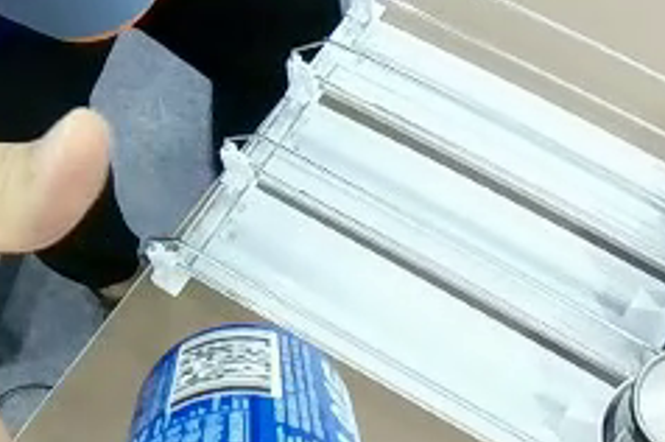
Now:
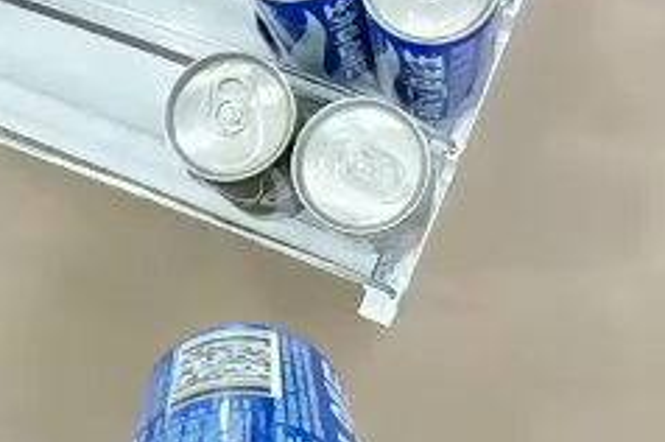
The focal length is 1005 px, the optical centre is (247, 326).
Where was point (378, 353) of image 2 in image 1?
out of view
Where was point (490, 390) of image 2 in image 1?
out of view
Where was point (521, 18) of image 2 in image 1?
out of view
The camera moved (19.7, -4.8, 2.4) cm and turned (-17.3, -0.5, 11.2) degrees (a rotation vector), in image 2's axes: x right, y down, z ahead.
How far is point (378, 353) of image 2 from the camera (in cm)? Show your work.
Match in image 1: out of view, so can't triangulate
Estimated depth ≈ 49.3 cm
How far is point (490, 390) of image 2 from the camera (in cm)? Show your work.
Match in image 1: out of view, so can't triangulate
Estimated depth ≈ 48.3 cm
